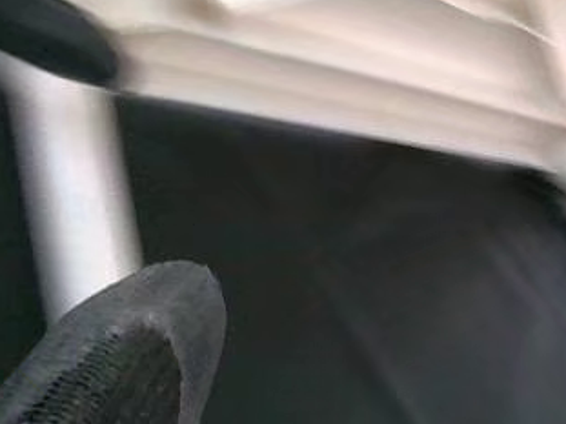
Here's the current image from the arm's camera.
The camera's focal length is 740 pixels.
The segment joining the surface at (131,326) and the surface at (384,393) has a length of forty centimetres.
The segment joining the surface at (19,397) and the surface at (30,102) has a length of forty-three centimetres.
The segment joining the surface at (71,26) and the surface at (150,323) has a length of twenty-eight centimetres.
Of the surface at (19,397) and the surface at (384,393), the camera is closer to the surface at (19,397).
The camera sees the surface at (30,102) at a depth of forty-seven centimetres.
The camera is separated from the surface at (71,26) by thirty-four centimetres.
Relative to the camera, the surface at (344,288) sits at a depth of fifty-one centimetres.
